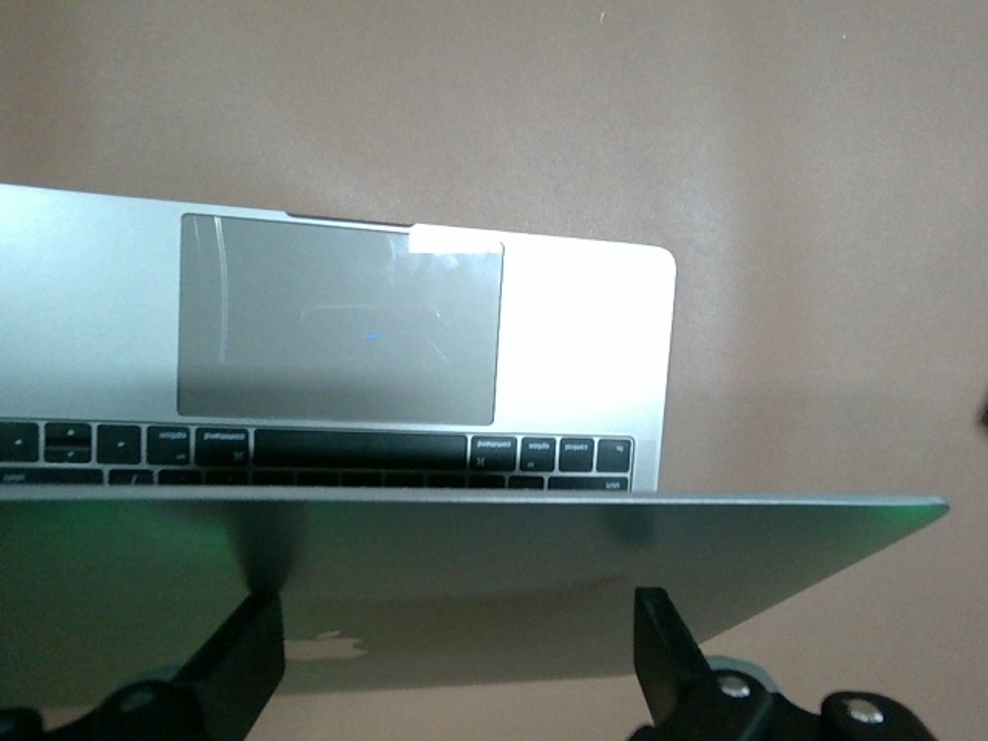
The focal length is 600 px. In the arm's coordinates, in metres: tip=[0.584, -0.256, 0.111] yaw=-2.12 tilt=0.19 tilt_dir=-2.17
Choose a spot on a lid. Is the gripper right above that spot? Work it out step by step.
Lid: at (465, 581)
Where the gripper would land: (460, 600)
Error right in the image ≈ 0.001 m
Error up in the image ≈ 0.009 m
Image right, in the arm's axes = (cos(yaw), sin(yaw)) = (cos(-2.12), sin(-2.12)) = (-0.522, -0.853)
Image up, in the arm's axes = (-sin(yaw), cos(yaw)) = (0.853, -0.522)
Move = error right × image right + error up × image up = 0.001 × (-0.522, -0.853) + 0.009 × (0.853, -0.522) = (0.007, -0.006) m
Goal = tip + move = (0.584, -0.256) + (0.007, -0.006) = (0.591, -0.262) m
Distance to move = √(0.007² + (-0.006)²) = 0.009 m
Lined up (within 0.02 m)? 0.009 < 0.02, so yes
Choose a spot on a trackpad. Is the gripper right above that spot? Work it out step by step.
Trackpad: at (338, 317)
Where the gripper would land: (460, 600)
Error right in the image ≈ -0.037 m
Error up in the image ≈ 0.079 m
Image right, in the arm's axes = (cos(yaw), sin(yaw)) = (cos(-2.12), sin(-2.12)) = (-0.522, -0.853)
Image up, in the arm's axes = (-sin(yaw), cos(yaw)) = (0.853, -0.522)
Move = error right × image right + error up × image up = -0.037 × (-0.522, -0.853) + 0.079 × (0.853, -0.522) = (0.087, -0.010) m
Goal = tip + move = (0.584, -0.256) + (0.087, -0.010) = (0.671, -0.266) m
Distance to move = √(0.087² + (-0.010)²) = 0.088 m
Lined up (within 0.02 m)? 0.088 ≥ 0.02, so no
